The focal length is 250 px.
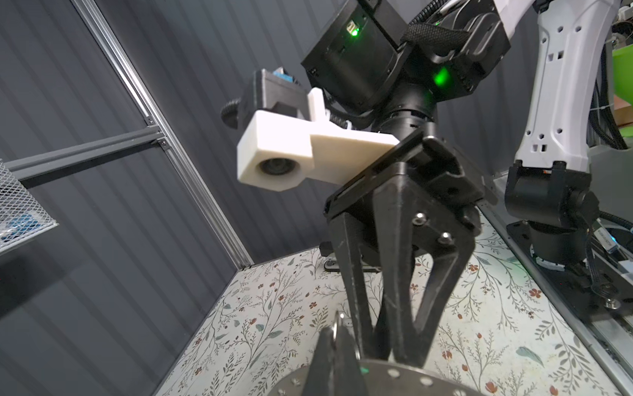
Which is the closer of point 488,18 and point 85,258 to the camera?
point 488,18

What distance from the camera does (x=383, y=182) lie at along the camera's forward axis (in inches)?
5.48

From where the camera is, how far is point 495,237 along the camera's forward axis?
1.496ft

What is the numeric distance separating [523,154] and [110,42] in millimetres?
923

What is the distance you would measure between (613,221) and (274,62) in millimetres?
708

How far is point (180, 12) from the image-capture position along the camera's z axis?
0.635 meters

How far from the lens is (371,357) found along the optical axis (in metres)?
0.130

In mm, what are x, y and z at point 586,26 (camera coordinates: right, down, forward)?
(304, -181, 266)

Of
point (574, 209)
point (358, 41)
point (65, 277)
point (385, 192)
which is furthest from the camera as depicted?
point (65, 277)

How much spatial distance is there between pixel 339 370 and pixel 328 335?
0.050 ft

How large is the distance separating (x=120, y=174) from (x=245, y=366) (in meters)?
0.500

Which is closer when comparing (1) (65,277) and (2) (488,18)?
(2) (488,18)

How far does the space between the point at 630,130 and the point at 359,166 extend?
0.777 m

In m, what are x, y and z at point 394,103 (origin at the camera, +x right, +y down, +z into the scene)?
(0.063, -0.070, 0.199)

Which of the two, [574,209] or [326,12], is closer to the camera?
[574,209]

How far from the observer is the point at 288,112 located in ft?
0.397

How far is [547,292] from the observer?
332 millimetres

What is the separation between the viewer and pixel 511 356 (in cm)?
29.2

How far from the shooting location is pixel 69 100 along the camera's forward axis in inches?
22.80

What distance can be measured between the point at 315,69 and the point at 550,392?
1.223 feet

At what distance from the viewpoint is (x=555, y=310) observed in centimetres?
31.0

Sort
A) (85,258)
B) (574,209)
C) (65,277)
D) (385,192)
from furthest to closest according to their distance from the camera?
(85,258) → (65,277) → (574,209) → (385,192)

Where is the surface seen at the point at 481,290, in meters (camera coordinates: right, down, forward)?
(0.257, 0.134, 0.381)
